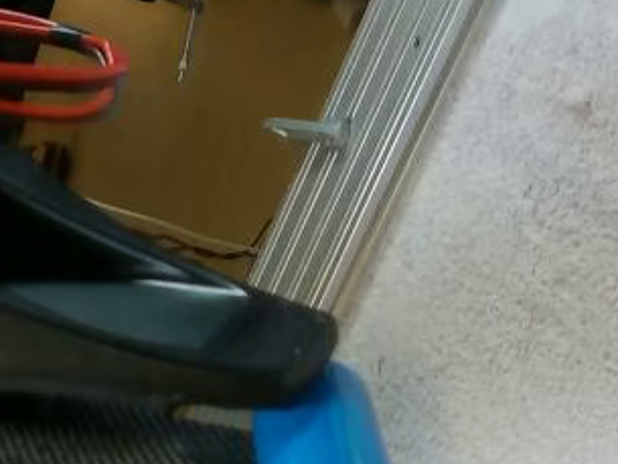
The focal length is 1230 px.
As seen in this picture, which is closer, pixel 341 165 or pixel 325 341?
pixel 325 341

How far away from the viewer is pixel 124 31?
2.759 m

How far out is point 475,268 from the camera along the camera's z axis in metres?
0.587

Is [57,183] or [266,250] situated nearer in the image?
[57,183]

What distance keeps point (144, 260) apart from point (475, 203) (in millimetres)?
414

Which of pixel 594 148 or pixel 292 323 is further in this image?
pixel 594 148

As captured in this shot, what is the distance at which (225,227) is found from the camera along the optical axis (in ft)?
7.225

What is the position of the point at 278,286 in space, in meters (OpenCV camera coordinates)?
(-0.017, 0.030, 0.687)

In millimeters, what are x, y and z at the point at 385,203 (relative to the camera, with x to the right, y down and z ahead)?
(40, -15, 652)

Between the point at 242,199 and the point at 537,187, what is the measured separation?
64.17 inches

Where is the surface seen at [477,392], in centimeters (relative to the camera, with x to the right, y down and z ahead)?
(7.7, 7.3, 56.4)

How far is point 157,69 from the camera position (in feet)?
8.511

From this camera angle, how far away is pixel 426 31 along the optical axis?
642 millimetres

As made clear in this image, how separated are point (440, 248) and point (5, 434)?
0.426m

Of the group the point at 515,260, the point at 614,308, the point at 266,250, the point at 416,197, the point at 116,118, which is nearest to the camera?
the point at 614,308

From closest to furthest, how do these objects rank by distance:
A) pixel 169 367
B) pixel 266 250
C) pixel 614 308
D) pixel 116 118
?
pixel 169 367
pixel 614 308
pixel 266 250
pixel 116 118

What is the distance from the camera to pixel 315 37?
209.9cm

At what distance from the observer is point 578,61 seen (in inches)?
22.33

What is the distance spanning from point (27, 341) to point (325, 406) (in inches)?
1.72

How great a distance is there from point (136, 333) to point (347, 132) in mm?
500

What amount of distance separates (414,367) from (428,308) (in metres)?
0.030

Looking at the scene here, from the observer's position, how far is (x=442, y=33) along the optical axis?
0.634 meters

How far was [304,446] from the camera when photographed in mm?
163
